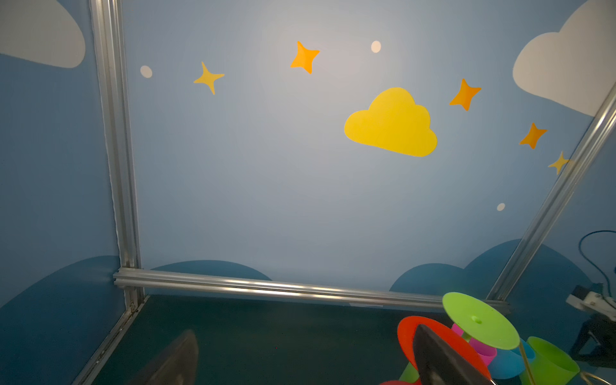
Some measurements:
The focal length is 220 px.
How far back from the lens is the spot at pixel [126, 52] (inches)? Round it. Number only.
16
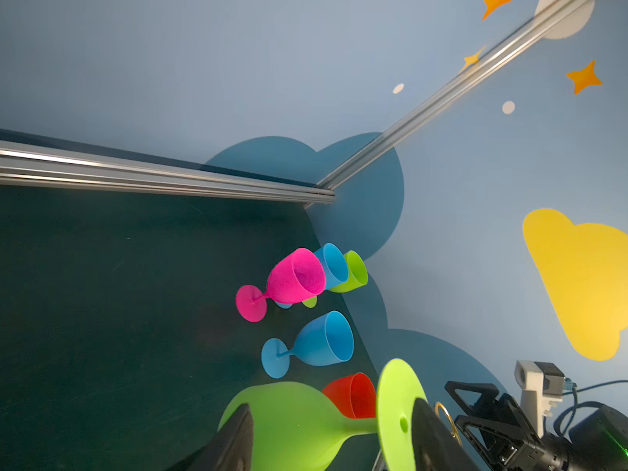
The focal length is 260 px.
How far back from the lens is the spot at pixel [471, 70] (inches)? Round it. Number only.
24
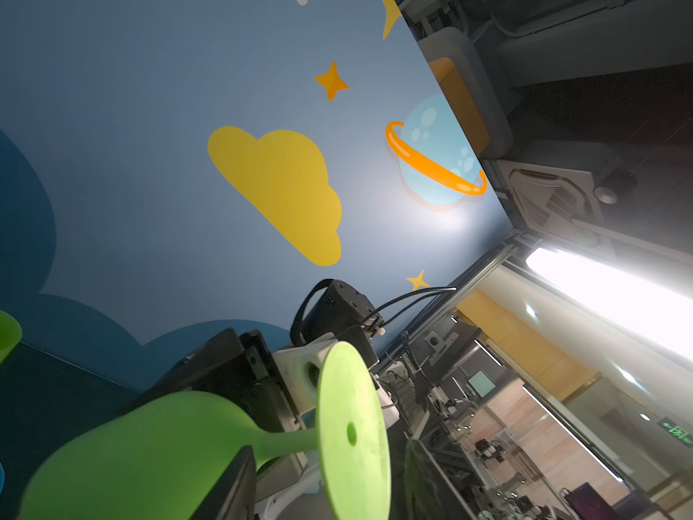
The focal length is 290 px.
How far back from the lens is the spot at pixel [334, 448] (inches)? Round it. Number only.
4
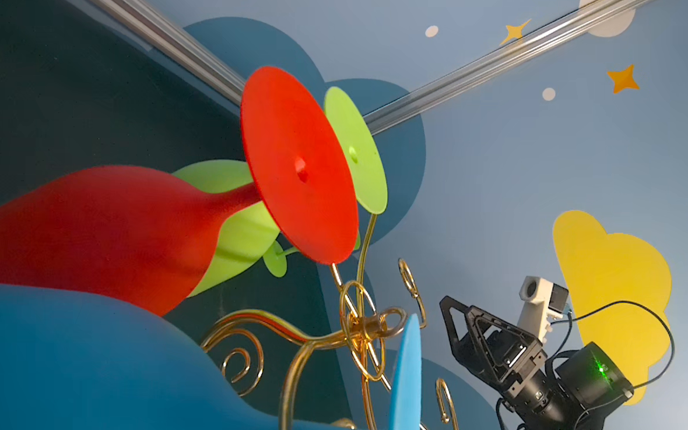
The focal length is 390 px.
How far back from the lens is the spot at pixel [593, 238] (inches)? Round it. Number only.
28
